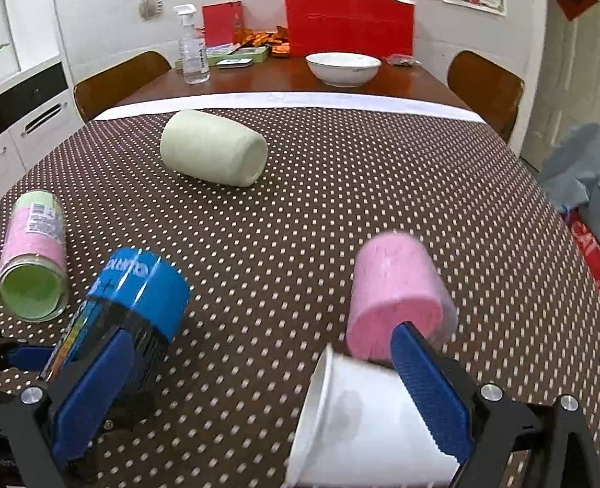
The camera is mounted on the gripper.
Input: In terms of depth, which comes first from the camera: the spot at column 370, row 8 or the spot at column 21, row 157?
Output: The spot at column 370, row 8 is closer to the camera.
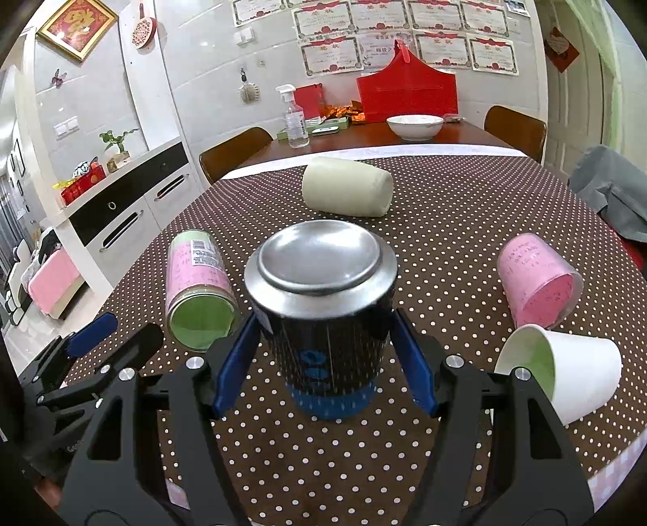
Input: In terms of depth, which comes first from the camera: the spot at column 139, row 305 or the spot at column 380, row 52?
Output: The spot at column 139, row 305 is closer to the camera.
